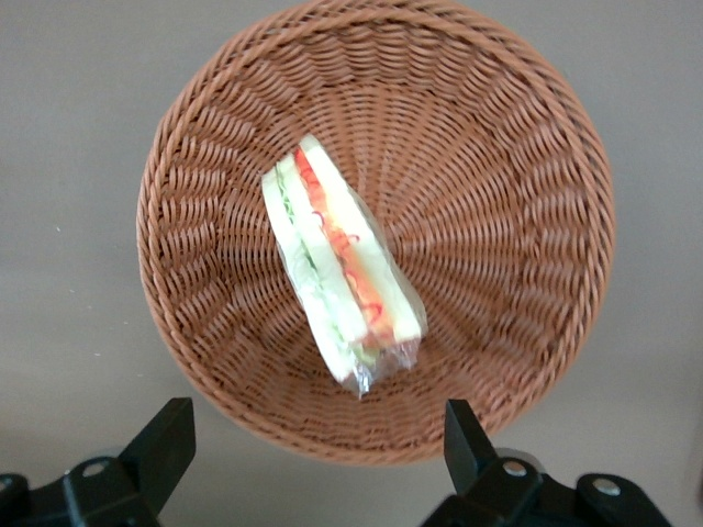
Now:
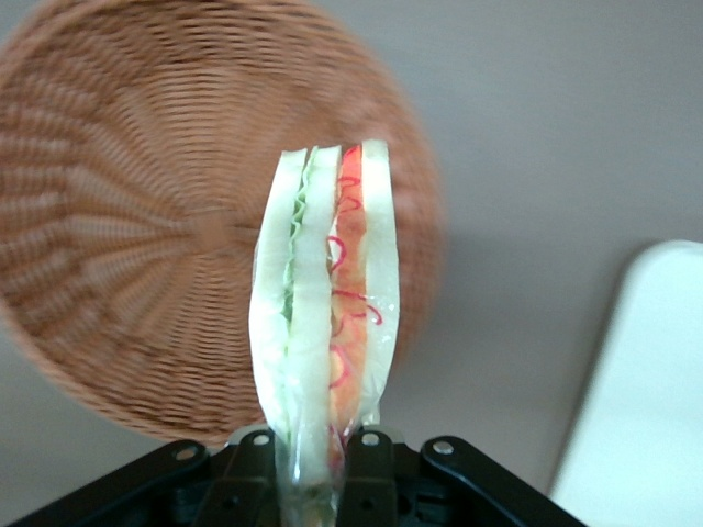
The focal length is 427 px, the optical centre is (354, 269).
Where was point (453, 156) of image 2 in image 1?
hidden
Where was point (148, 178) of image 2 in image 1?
hidden
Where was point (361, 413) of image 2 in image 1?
moved
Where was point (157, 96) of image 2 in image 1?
[307, 120]
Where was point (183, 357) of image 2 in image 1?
hidden
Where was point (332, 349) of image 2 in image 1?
moved
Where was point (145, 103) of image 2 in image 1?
[296, 129]
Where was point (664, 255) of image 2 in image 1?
out of view
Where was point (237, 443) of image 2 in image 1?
on the gripper
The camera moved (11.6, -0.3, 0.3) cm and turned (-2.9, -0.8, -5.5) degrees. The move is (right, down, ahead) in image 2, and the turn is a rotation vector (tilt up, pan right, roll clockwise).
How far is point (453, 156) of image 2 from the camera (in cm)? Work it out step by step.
Same point in image 1: hidden, so can't triangulate
Depth ≈ 29.8 cm
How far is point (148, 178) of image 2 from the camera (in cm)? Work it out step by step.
Same point in image 1: hidden, so can't triangulate
Depth ≈ 30.3 cm
